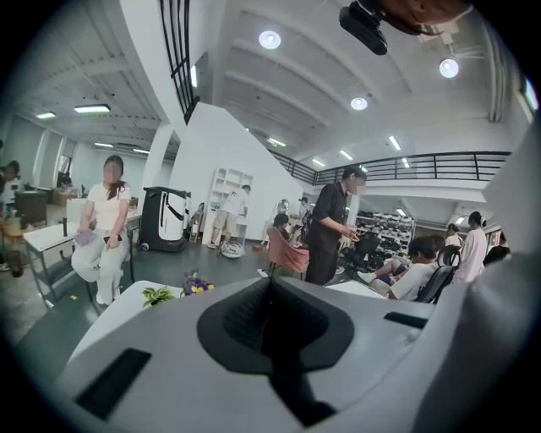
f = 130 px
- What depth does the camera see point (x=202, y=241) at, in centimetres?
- 269.5 centimetres.
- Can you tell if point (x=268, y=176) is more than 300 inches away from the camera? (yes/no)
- No.
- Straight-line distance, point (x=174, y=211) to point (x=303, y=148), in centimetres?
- 777.0 centimetres.
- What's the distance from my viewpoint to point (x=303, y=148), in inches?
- 289.0 inches.
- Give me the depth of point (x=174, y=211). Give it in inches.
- 72.0 inches.
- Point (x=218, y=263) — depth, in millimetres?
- 2063 millimetres.
